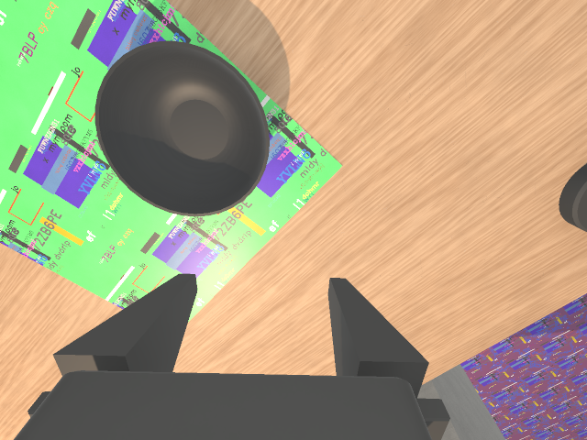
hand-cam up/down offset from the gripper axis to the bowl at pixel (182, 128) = 1.6 inches up
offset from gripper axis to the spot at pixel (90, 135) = 7.5 inches to the left and 1.3 inches up
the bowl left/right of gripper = left
